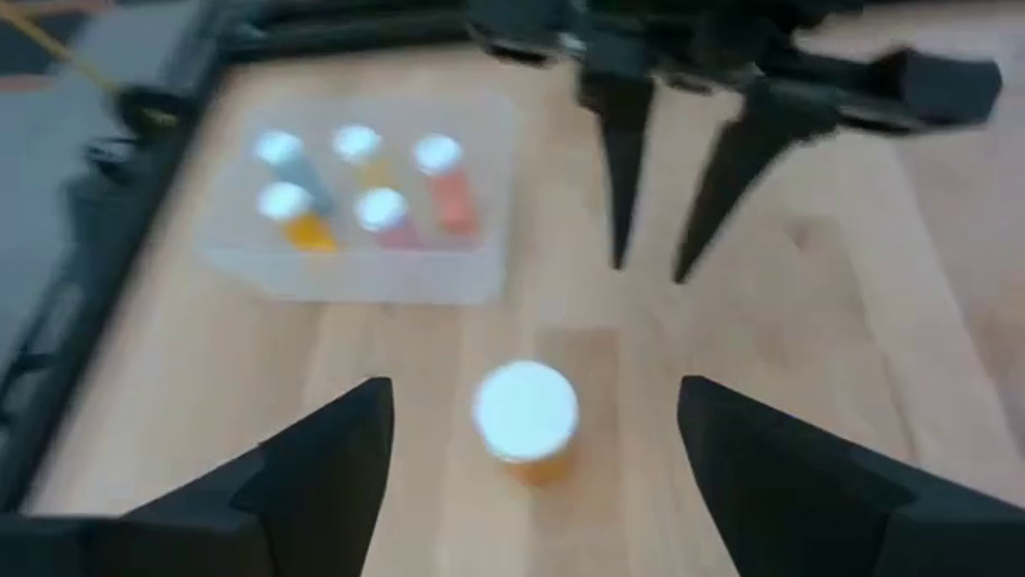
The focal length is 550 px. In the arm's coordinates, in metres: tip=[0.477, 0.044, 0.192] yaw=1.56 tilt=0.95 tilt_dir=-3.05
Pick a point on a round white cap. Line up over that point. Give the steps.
Round white cap: at (525, 399)
Where the gripper would land: (569, 561)
Gap right in the picture ≈ -0.013 m
Gap up in the picture ≈ 0.056 m
Picture right, in the arm's axes = (cos(yaw), sin(yaw)) = (cos(1.56), sin(1.56)) = (0.011, 1.000)
Picture up, in the arm's axes = (-sin(yaw), cos(yaw)) = (-1.000, 0.011)
Move = gap right × picture right + gap up × picture up = -0.013 × (0.011, 1.000) + 0.056 × (-1.000, 0.011) = (-0.056, -0.012) m
Goal = tip + move = (0.477, 0.044) + (-0.056, -0.012) = (0.421, 0.032) m
Distance to move = √((-0.056)² + (-0.012)²) = 0.057 m
Already lined up (within 0.02 m)? 0.057 ≥ 0.02, so no
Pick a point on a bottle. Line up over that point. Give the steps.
Bottle: at (439, 152)
Where the gripper would land: (569, 561)
Gap right in the picture ≈ -0.058 m
Gap up in the picture ≈ 0.216 m
Picture right, in the arm's axes = (cos(yaw), sin(yaw)) = (cos(1.56), sin(1.56)) = (0.011, 1.000)
Picture up, in the arm's axes = (-sin(yaw), cos(yaw)) = (-1.000, 0.011)
Move = gap right × picture right + gap up × picture up = -0.058 × (0.011, 1.000) + 0.216 × (-1.000, 0.011) = (-0.217, -0.056) m
Goal = tip + move = (0.477, 0.044) + (-0.217, -0.056) = (0.260, -0.012) m
Distance to move = √((-0.217)² + (-0.056)²) = 0.224 m
Already lined up (within 0.02 m)? 0.224 ≥ 0.02, so no
